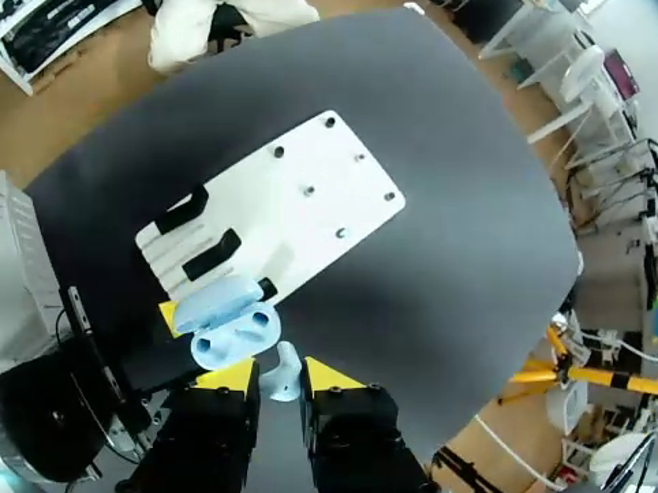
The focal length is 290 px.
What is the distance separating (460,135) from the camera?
41.1cm

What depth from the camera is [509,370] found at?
380mm

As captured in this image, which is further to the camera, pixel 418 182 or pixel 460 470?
pixel 460 470

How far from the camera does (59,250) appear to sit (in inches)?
10.14

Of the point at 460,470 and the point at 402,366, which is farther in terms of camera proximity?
the point at 460,470

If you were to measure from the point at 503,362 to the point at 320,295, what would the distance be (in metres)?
0.33

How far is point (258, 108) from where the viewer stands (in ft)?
1.12

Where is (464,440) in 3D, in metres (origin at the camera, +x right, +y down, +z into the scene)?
(0.809, 1.059, 1.223)

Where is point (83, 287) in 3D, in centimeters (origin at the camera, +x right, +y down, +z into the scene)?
(-30.2, 4.9, 26.2)

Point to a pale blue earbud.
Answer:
(281, 373)

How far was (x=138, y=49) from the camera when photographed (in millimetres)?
1046

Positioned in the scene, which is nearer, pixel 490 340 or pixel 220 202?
pixel 220 202

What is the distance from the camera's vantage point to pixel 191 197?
28.3 centimetres

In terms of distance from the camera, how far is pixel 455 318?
14.28 inches

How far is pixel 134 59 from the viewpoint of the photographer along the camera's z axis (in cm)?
103.6

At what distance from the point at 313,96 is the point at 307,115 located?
3.5 centimetres

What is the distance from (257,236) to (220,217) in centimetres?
4.8

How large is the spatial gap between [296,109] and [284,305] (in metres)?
0.25

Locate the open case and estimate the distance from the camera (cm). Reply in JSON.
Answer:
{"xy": [225, 325], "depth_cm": 13.5}
